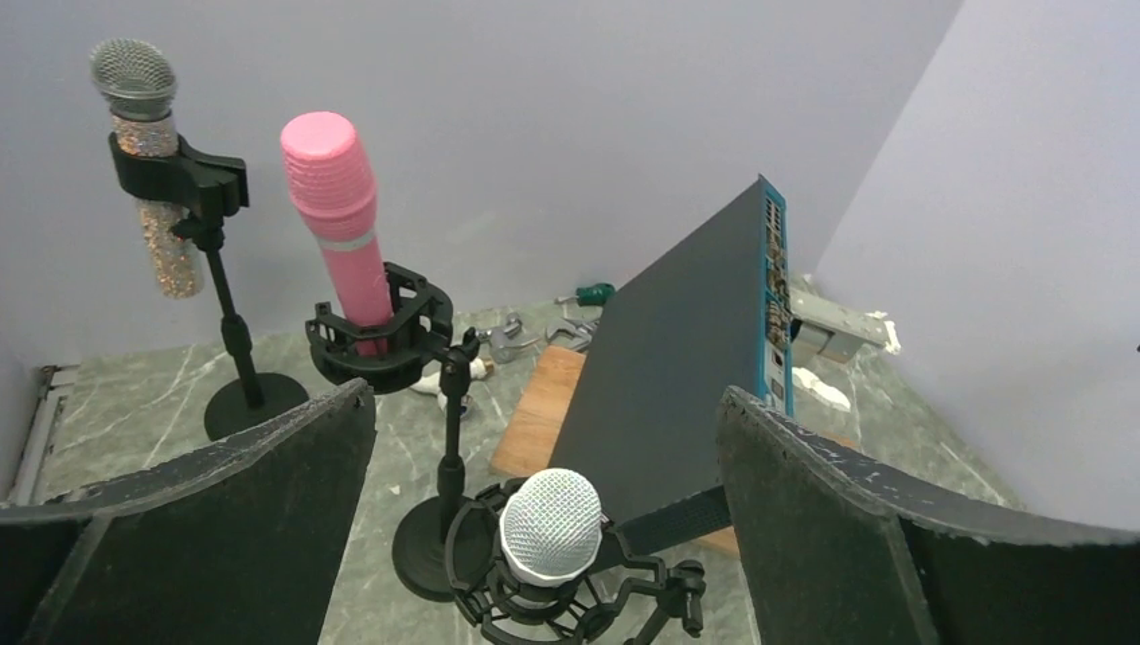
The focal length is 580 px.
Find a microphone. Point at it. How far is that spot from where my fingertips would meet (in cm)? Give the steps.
Where the fingertips would meet: pixel (544, 394), depth ≈ 14.9 cm
Microphone: pixel (330, 175), depth ≈ 29.0 cm
Forward = object depth - fingertip depth = 29.0 - 14.9 = 14.1 cm
Right of the fingertips ≈ -11.4 cm
Down from the fingertips ≈ -9.3 cm
Total distance = √(forward² + right² + down²) = √(14.1² + (-11.4)² + (-9.3)²) = 20.4 cm
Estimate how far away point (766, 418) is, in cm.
11.4
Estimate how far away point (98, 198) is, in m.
0.586
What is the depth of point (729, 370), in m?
0.475
